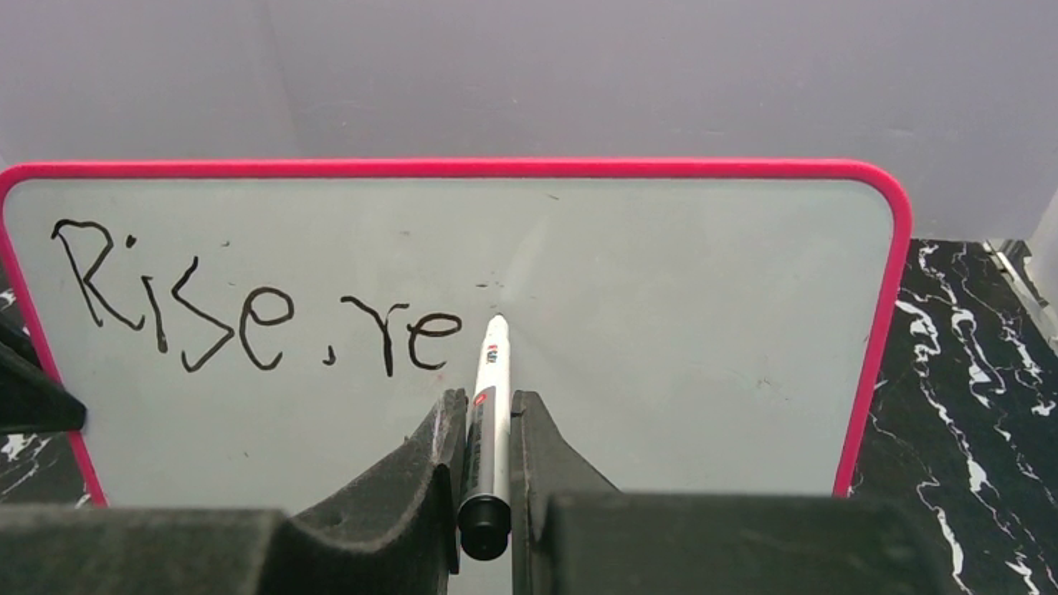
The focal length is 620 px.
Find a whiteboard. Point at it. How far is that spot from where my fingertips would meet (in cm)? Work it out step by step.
Where the fingertips would meet: pixel (489, 406), depth ~ 14.9 cm
Whiteboard: pixel (261, 300), depth ~ 24.9 cm
Ahead = object depth - fingertip depth = 24.9 - 14.9 = 10.0 cm
Right of the fingertips ~ -9.7 cm
Down from the fingertips ~ -3.0 cm
Distance = sqrt(ahead**2 + right**2 + down**2) = sqrt(10.0**2 + (-9.7)**2 + (-3.0)**2) = 14.3 cm
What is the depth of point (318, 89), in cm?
65.6
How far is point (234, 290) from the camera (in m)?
0.248
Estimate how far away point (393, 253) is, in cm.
23.5
